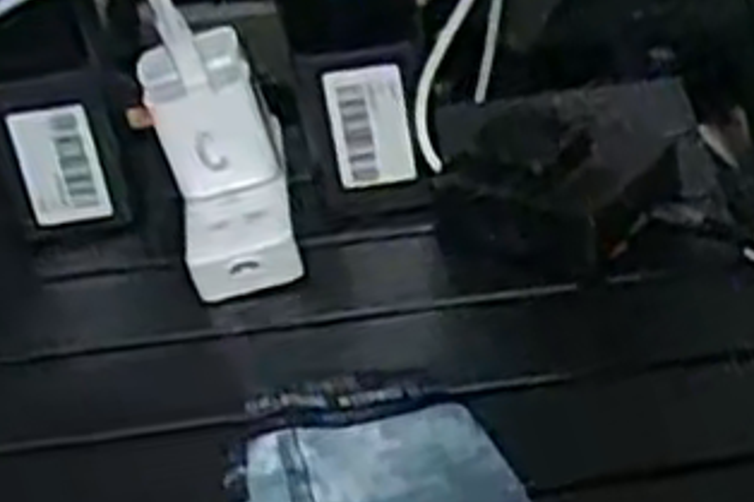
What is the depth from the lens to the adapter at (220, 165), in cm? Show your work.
Opposite edges: (197, 34), (262, 293)
Actual size parallel to the image plane ≈ 10.7 cm
Size in pixels = √((262 − 197)² + (293 − 34)²) = 267 px
Focal length ≈ 1500 px
Distance = focal length × actual size ÷ size in pixels = 1500 × 10.7 ÷ 267 = 60.1 cm
